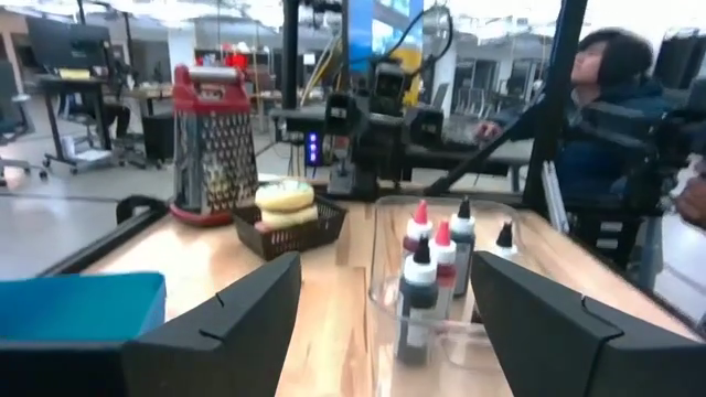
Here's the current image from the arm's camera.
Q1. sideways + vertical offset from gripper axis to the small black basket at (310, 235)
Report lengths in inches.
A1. Left: 3.1 inches; down: 6.8 inches.

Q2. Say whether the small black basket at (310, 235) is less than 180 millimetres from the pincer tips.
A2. Nope.

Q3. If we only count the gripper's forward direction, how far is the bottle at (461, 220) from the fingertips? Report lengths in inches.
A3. 11.3 inches.

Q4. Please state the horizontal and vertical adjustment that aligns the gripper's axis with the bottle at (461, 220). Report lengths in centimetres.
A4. Right: 11.1 centimetres; down: 10.6 centimetres.

